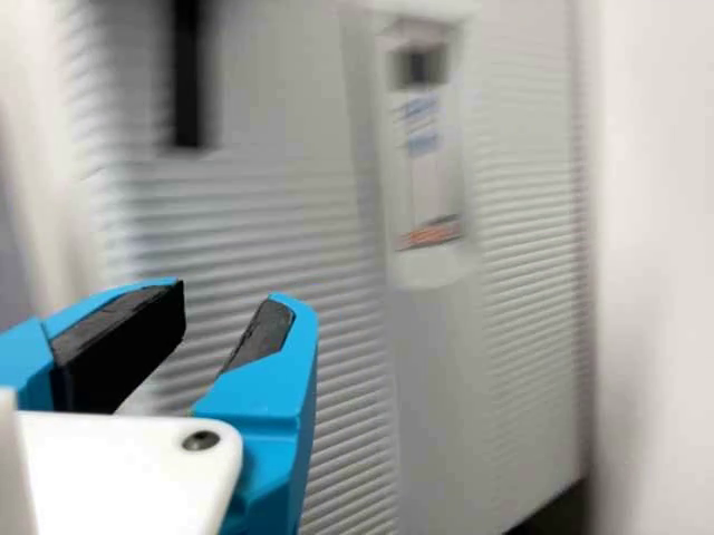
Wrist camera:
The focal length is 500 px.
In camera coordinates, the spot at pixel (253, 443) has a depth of 0.074m.
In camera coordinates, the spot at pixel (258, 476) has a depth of 0.068m.
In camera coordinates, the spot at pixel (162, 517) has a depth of 0.057m.
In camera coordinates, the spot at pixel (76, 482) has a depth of 0.060m.
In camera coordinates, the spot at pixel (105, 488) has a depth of 0.060m.
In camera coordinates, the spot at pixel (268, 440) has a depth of 0.075m.
